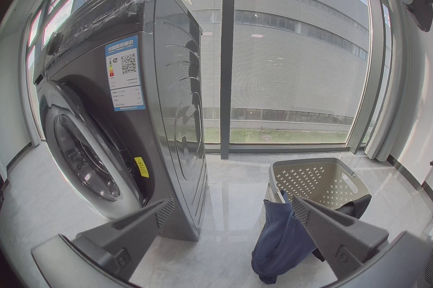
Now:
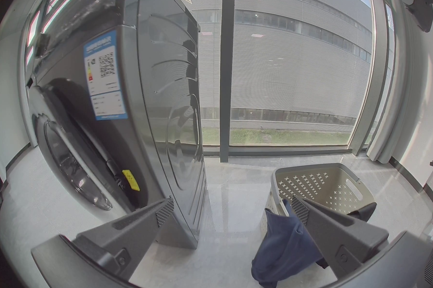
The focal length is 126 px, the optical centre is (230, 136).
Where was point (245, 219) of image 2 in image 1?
[245, 212]
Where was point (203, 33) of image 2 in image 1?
[204, 33]
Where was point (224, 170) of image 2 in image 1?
[225, 166]
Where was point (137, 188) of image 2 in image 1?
[147, 175]
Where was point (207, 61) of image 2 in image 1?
[208, 61]
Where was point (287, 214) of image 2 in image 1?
[284, 202]
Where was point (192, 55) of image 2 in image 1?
[194, 55]
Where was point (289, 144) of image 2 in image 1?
[288, 142]
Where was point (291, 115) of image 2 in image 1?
[291, 115]
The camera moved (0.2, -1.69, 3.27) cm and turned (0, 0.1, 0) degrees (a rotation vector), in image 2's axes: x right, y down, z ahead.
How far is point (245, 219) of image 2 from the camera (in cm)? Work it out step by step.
Same point in image 1: (245, 212)
Lens distortion: too large to triangulate
Depth by eye ≈ 58.4 cm
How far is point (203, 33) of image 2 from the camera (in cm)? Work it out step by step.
Same point in image 1: (204, 33)
Lens distortion: too large to triangulate
Depth by eye ≈ 67.1 cm
